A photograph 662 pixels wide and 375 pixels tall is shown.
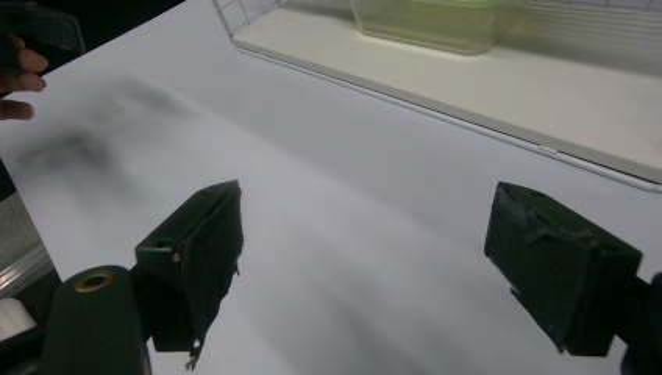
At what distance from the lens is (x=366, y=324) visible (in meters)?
0.167

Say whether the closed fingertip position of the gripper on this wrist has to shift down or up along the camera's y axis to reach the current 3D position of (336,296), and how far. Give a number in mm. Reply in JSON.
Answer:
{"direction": "down", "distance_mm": 49}

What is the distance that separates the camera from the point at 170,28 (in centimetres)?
47.4

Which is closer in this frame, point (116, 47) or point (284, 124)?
point (284, 124)

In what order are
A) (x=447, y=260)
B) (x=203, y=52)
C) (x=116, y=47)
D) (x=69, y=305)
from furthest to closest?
1. (x=116, y=47)
2. (x=203, y=52)
3. (x=447, y=260)
4. (x=69, y=305)

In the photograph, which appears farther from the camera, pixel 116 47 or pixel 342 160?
pixel 116 47

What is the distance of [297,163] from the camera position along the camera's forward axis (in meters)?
0.250

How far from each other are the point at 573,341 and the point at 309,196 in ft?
0.567

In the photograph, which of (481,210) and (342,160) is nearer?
(481,210)

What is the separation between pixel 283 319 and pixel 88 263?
0.150 m

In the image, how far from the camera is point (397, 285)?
6.93 inches

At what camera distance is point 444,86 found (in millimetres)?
246

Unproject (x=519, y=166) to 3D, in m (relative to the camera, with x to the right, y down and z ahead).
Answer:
(0.116, -0.013, 0.207)

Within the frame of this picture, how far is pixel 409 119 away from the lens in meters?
0.254

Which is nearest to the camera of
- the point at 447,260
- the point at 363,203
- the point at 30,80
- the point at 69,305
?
the point at 69,305

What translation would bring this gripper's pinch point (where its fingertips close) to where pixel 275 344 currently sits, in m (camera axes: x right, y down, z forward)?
(-0.036, 0.070, 0.057)

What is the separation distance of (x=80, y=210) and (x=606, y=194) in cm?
35.7

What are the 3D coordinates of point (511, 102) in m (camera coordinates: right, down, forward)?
(0.119, -0.056, 0.221)

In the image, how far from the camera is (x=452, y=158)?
0.730 ft

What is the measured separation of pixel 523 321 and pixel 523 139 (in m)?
0.114

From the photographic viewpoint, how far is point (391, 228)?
198 millimetres

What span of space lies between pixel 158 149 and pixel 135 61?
0.679ft

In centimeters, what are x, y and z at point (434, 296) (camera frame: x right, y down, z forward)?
(5.2, 5.4, 16.9)

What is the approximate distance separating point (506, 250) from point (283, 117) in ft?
0.762

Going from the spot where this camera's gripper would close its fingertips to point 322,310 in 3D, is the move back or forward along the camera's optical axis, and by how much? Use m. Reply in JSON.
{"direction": "forward", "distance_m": 0.063}

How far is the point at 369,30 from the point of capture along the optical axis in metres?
0.310

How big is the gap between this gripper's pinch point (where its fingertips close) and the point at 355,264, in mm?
83
